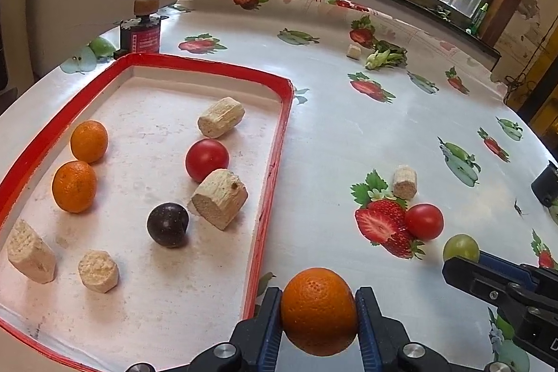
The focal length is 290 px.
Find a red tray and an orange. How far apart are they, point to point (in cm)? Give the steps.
Red tray: at (281, 133), depth ~ 23.0 cm
Orange: at (317, 311), depth ~ 10.2 cm
Offset across the image ~ 10.8 cm
Depth offset = 23.0 - 10.2 = 12.8 cm
Distance = sqrt(offset across the image**2 + depth offset**2) = sqrt(10.8**2 + 12.8**2) = 16.7 cm
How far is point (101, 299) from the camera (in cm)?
13.3
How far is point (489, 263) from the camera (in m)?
0.173
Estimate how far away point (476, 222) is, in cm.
29.4
